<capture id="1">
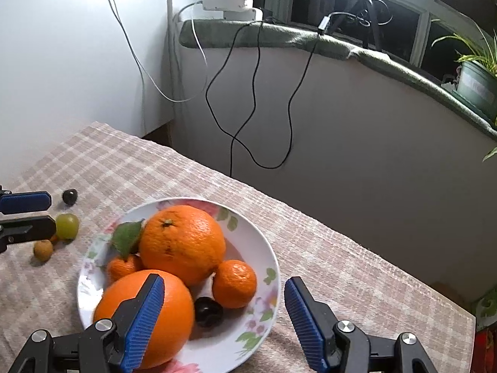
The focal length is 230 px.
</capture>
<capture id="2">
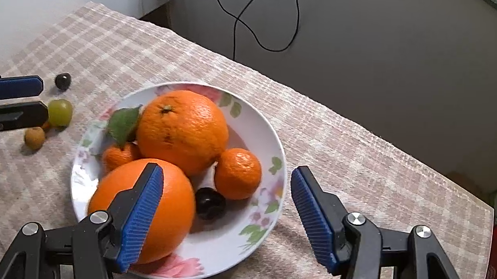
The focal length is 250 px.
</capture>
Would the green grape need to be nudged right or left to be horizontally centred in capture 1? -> Right.
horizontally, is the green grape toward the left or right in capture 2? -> Left.
